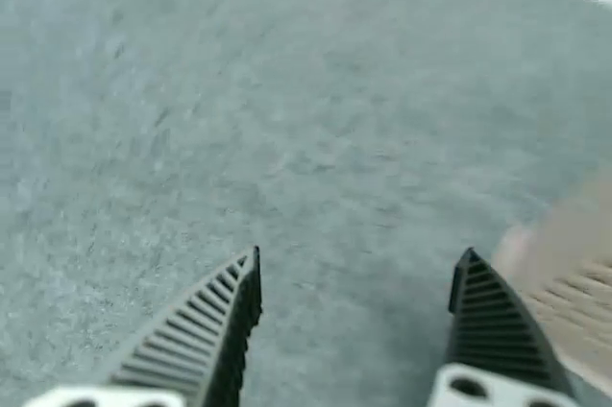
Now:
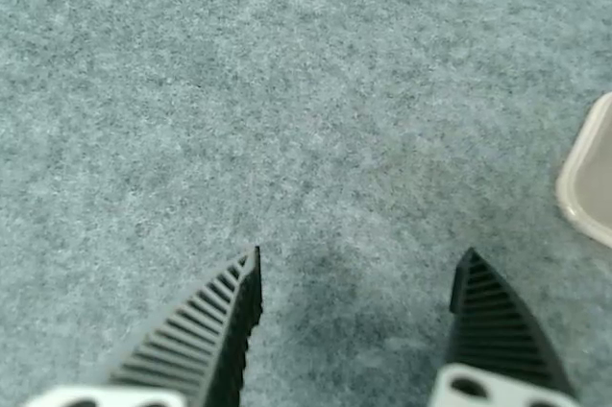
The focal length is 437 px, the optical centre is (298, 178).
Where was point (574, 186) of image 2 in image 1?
hidden
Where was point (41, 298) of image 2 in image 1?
hidden
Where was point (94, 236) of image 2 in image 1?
hidden
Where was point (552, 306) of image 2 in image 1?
hidden
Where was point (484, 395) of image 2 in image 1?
on the gripper
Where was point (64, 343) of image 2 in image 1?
hidden
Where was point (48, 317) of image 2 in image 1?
hidden
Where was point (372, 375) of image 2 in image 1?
out of view
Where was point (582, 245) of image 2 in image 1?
hidden
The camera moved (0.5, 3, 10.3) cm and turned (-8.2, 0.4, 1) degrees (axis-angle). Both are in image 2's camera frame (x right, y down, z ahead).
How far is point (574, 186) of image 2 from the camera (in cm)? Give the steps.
In image 1: hidden, so can't triangulate
Estimated depth ≈ 14.9 cm
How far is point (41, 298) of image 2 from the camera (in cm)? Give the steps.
In image 1: hidden, so can't triangulate
Estimated depth ≈ 13.2 cm
